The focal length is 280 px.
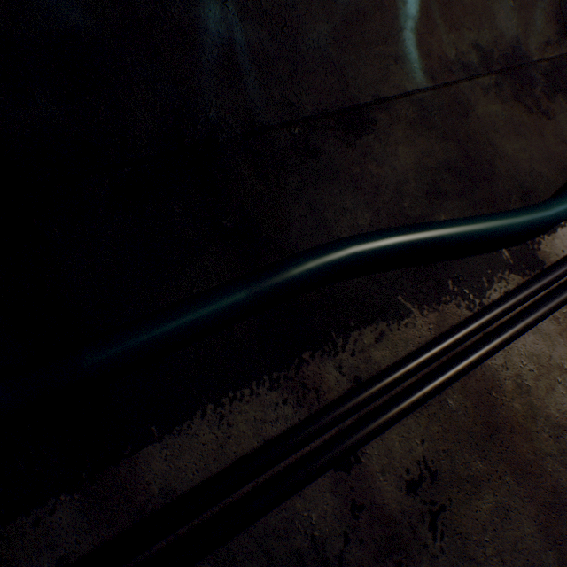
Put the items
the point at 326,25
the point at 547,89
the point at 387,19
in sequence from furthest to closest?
the point at 547,89 > the point at 387,19 > the point at 326,25

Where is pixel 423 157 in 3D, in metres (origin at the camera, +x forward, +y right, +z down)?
(1.39, 0.68, -0.62)

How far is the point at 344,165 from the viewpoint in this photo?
1.26 metres

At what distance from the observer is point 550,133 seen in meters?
1.67

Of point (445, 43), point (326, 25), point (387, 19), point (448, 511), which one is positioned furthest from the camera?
point (445, 43)

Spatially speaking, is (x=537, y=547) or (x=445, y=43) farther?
(x=445, y=43)

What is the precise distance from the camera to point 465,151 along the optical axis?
1.47 metres

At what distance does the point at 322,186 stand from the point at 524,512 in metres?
1.44

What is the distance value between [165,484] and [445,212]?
1.54 m

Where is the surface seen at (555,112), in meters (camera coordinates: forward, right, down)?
(1.72, 1.64, -1.03)

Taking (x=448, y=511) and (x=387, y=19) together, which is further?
(x=387, y=19)

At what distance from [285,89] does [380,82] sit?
51 cm

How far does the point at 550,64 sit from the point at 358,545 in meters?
2.78

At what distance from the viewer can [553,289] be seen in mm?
1354

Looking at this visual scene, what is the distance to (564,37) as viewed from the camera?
1.85 metres

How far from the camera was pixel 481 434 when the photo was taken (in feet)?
3.53

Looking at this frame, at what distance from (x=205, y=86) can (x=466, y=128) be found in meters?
1.34

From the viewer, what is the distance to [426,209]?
132 centimetres

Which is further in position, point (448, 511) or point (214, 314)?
point (448, 511)

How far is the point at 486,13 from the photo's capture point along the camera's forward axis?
162 cm

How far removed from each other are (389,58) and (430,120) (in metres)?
0.37

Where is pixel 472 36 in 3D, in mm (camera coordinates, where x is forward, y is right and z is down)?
(1583, 1056, -1378)

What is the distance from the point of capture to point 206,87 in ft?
3.66
